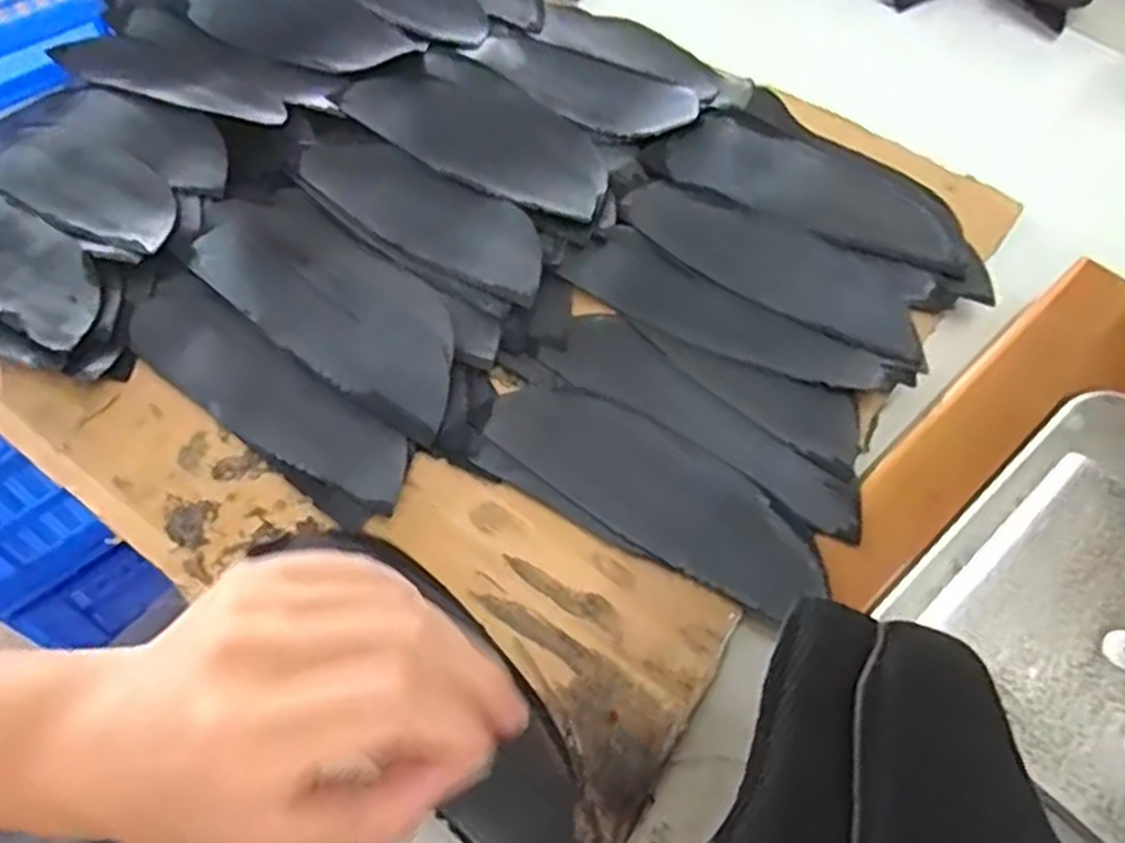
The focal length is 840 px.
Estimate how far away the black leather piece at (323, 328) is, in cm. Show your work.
Edge pixels: (205, 216), (450, 382)
True span ≈ 12.0 cm
Apparent span = √((450 - 205)² + (382 - 216)²) = 296 px
Distance = focal length × true span / apparent span = 840 × 12.0 / 296 = 34.1 cm
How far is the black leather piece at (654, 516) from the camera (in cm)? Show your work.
Edge pixels: (494, 400), (825, 595)
True span ≈ 13.9 cm
Apparent span = √((825 - 494)² + (595 - 400)²) = 384 px
Distance = focal length × true span / apparent span = 840 × 13.9 / 384 = 30.4 cm
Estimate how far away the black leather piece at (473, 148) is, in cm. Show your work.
Edge pixels: (353, 83), (604, 197)
True span ≈ 12.7 cm
Apparent span = √((604 - 353)² + (197 - 83)²) = 276 px
Distance = focal length × true span / apparent span = 840 × 12.7 / 276 = 38.7 cm
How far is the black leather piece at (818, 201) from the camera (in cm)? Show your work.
Edge pixels: (660, 138), (992, 305)
True span ≈ 16.3 cm
Apparent span = √((992 - 660)² + (305 - 138)²) = 372 px
Distance = focal length × true span / apparent span = 840 × 16.3 / 372 = 36.8 cm
